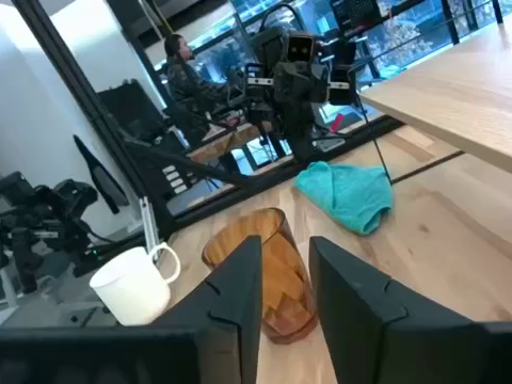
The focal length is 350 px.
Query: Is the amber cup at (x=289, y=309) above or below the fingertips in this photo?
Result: below
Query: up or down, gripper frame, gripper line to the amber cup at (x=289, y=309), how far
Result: down 6.3 inches
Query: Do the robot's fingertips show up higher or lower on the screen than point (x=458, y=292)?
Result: higher
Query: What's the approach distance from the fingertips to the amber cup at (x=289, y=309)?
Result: 6.6 inches
